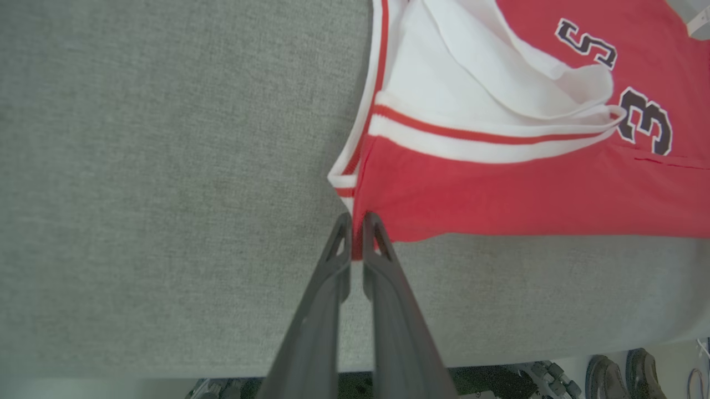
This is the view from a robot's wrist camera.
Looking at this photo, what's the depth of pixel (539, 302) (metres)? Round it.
0.17
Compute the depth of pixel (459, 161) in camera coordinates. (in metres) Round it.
0.13
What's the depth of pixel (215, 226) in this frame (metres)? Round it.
0.11
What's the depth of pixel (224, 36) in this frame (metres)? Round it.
0.11
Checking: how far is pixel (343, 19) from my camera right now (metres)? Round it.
0.12
